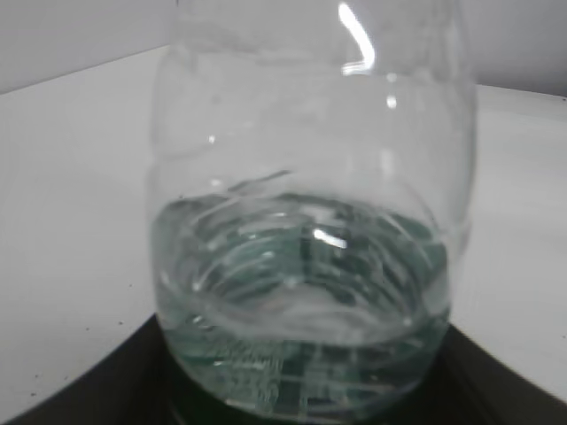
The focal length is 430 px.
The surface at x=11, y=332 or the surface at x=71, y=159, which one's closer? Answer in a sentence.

Out of the surface at x=71, y=159 and the surface at x=11, y=332, closest to the camera is the surface at x=11, y=332.

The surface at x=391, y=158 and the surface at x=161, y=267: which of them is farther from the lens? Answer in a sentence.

Between the surface at x=391, y=158 and the surface at x=161, y=267, the one lying at greater depth is the surface at x=391, y=158.

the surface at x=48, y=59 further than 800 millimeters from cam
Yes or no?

No

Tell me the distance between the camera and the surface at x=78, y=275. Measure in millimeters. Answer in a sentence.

From the lens, the surface at x=78, y=275 is about 211 millimeters away.

